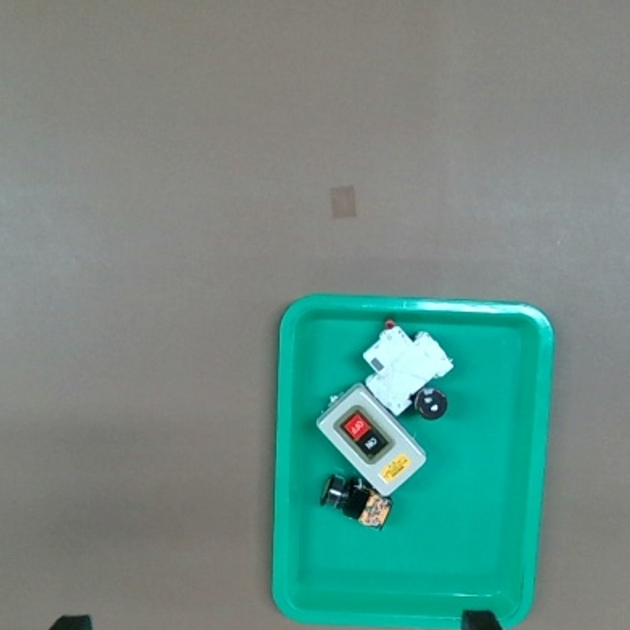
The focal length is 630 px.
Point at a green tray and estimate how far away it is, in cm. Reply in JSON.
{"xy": [452, 552], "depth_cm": 64.5}
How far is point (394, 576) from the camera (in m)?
0.650
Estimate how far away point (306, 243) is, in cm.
61.2
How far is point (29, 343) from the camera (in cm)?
62.7
